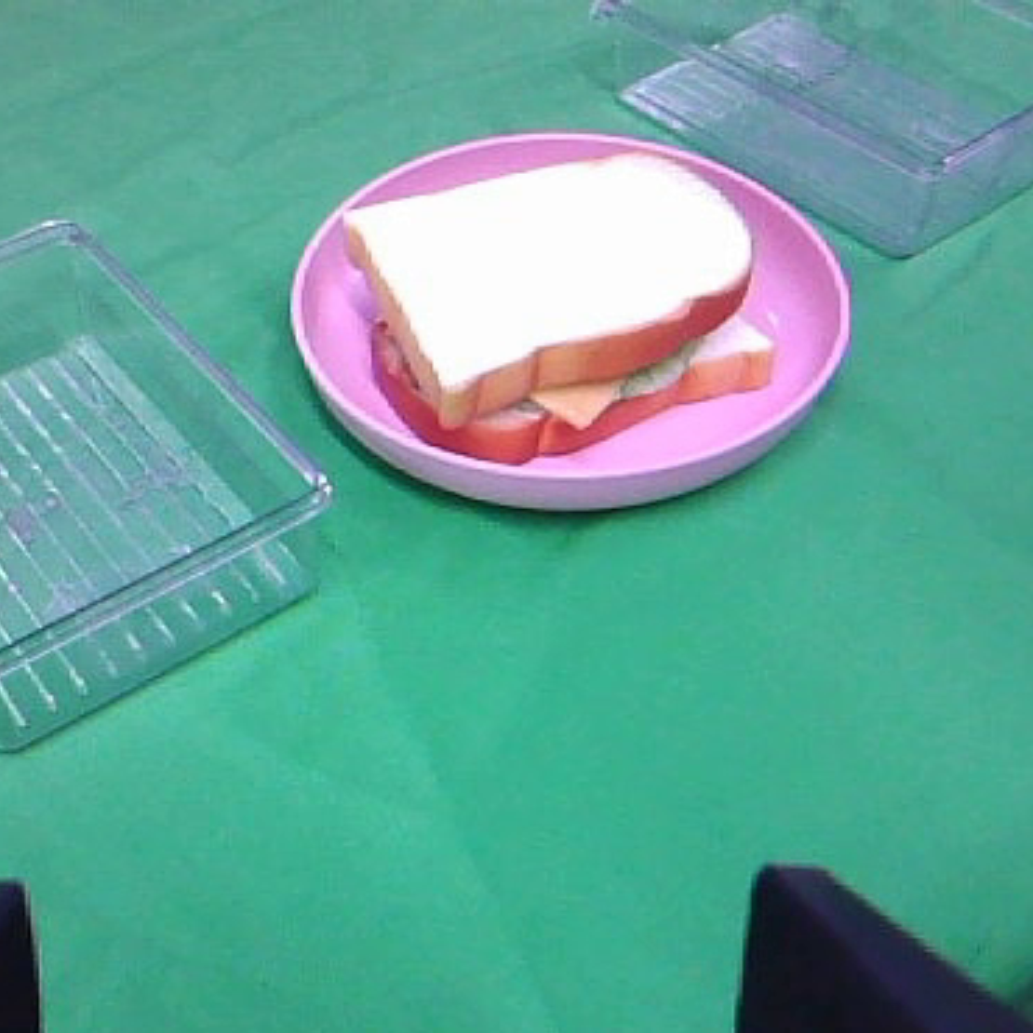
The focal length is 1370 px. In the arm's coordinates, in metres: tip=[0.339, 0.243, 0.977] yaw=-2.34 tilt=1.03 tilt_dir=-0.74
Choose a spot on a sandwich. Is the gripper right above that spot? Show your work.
Sandwich: pixel (559, 305)
Spot straight below the gripper: below the picture
Gap right in the picture ≈ 0.057 m
Gap up in the picture ≈ 0.336 m
Picture right, in the arm's axes = (cos(yaw), sin(yaw)) = (cos(-2.34), sin(-2.34)) = (-0.696, -0.718)
Picture up, in the arm's axes = (-sin(yaw), cos(yaw)) = (0.718, -0.696)
Move = gap right × picture right + gap up × picture up = 0.057 × (-0.696, -0.718) + 0.336 × (0.718, -0.696) = (0.202, -0.275) m
Target = tip + move = (0.339, 0.243) + (0.202, -0.275) = (0.541, -0.032) m
Distance to move = √(0.202² + (-0.275)²) = 0.341 m
Lined up (within 0.02 m)? 0.341 ≥ 0.02, so no
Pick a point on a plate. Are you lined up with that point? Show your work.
Plate: pixel (682, 448)
Spot straight below the gripper: below the picture
Gap right in the picture ≈ 0.103 m
Gap up in the picture ≈ 0.307 m
Picture right, in the arm's axes = (cos(yaw), sin(yaw)) = (cos(-2.34), sin(-2.34)) = (-0.696, -0.718)
Picture up, in the arm's axes = (-sin(yaw), cos(yaw)) = (0.718, -0.696)
Move = gap right × picture right + gap up × picture up = 0.103 × (-0.696, -0.718) + 0.307 × (0.718, -0.696) = (0.149, -0.288) m
Target = tip + move = (0.339, 0.243) + (0.149, -0.288) = (0.488, -0.045) m
Distance to move = √(0.149² + (-0.288)²) = 0.324 m
Lined up (within 0.02 m)? 0.324 ≥ 0.02, so no
